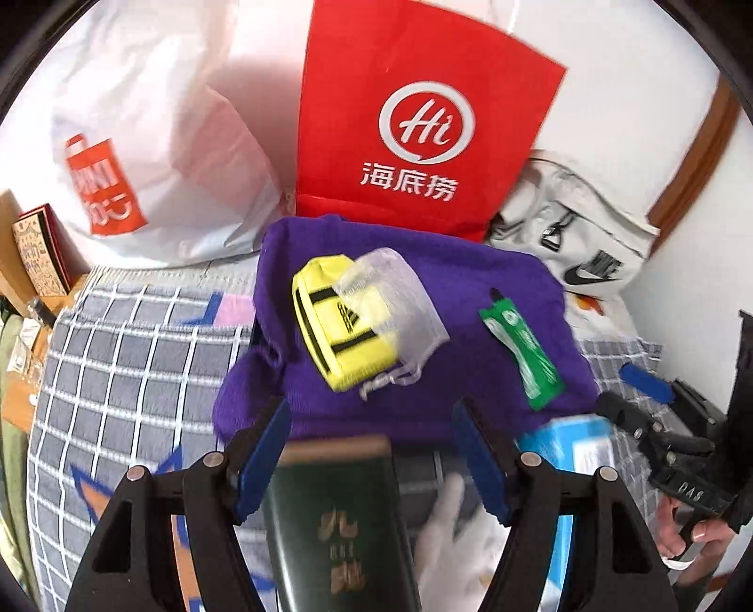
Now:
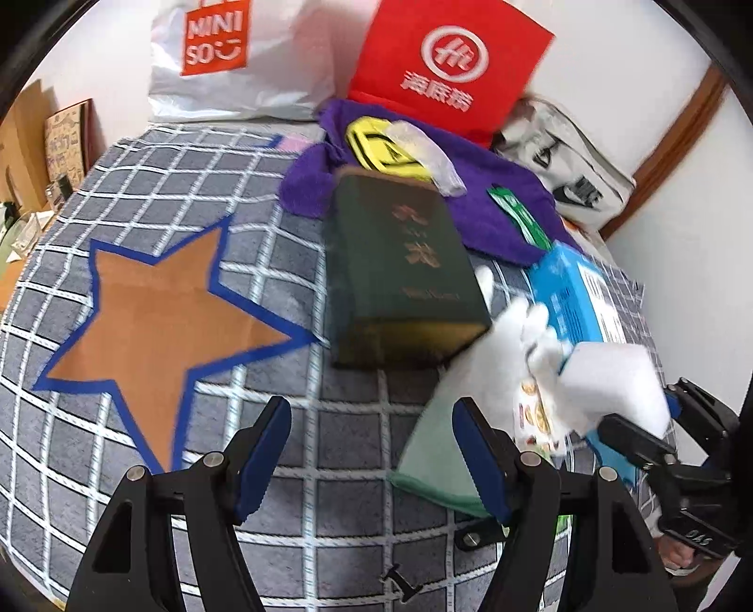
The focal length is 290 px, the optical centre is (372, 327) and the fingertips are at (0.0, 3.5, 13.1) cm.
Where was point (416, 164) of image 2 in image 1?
[374, 338]
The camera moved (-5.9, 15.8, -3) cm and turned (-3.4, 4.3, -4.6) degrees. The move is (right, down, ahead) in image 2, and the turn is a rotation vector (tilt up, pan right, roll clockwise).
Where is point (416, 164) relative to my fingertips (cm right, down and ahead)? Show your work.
Same point in image 1: (374, 338)
Lens distortion: too large to triangulate
Estimated depth ≈ 25.8 cm
Right of the camera ≈ 4.5 cm
Down from the camera ≈ -16.5 cm
From the fingertips = (right, down, depth) - fingertips = (4.5, -16.5, 25.8) - (0.0, 3.5, 13.1) = (4.5, -20.0, 12.7) cm
Is that point where the fingertips would close? no
